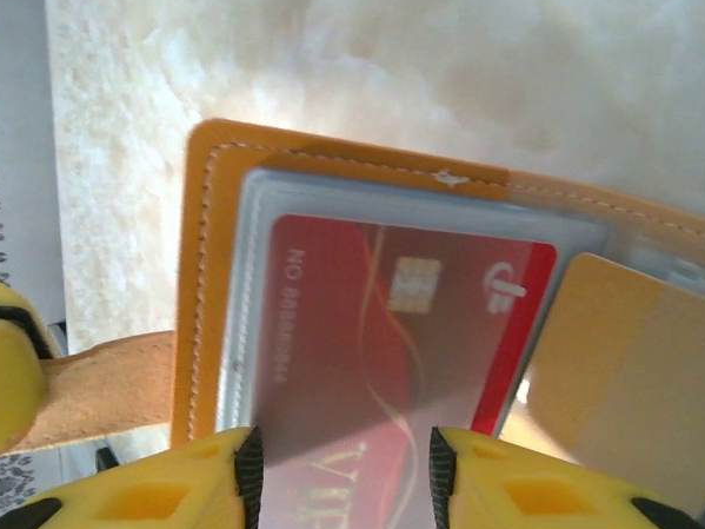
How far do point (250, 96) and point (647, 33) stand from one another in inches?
5.20

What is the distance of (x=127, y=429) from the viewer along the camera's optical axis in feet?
0.286

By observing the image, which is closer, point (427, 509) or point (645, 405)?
point (645, 405)

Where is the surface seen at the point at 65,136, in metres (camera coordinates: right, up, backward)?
(-0.239, 0.107, -0.379)

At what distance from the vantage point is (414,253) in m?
0.082

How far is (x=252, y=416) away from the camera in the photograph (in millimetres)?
87

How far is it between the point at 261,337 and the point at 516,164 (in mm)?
67

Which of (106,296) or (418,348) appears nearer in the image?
(418,348)

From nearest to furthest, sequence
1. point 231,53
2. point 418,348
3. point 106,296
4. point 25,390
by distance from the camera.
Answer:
point 25,390, point 418,348, point 231,53, point 106,296

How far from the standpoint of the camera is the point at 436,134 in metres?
0.118

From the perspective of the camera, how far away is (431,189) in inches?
3.26

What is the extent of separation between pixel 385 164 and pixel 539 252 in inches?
1.33

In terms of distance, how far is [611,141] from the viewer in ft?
0.295

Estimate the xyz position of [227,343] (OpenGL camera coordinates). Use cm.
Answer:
(-2.3, -1.4, -8.3)

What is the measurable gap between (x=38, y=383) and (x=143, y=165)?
0.716 ft

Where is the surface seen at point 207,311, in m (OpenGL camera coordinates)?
(-0.026, -0.008, -0.081)

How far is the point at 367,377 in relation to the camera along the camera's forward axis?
0.090 metres

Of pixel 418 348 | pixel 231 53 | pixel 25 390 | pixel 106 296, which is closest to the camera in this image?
pixel 25 390

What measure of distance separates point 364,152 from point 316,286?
0.024 metres

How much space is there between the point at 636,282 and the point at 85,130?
36.6cm

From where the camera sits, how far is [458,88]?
11.2 centimetres

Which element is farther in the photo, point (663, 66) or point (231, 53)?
point (231, 53)

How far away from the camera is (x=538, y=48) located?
97 millimetres
